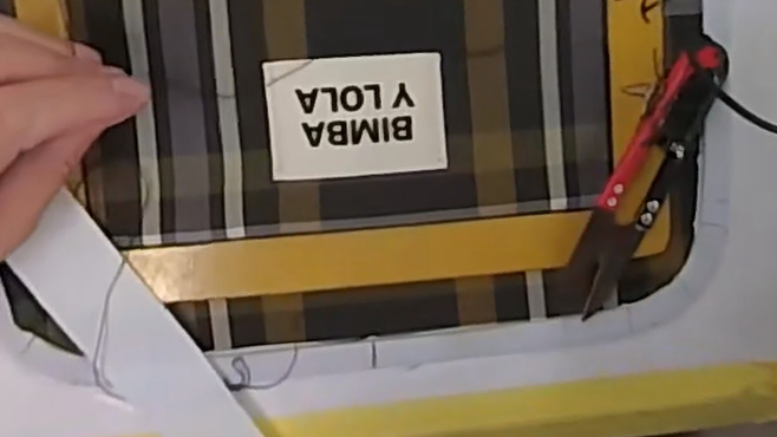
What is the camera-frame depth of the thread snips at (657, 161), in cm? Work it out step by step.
Edges: (721, 45), (580, 308)
Real span across the view ≈ 10.6 cm
Span in pixels = √((721 - 580)² + (308 - 45)²) = 298 px
Focal length ≈ 800 px
Depth = focal length · real span / span in pixels = 800 · 10.6 / 298 = 28.5 cm
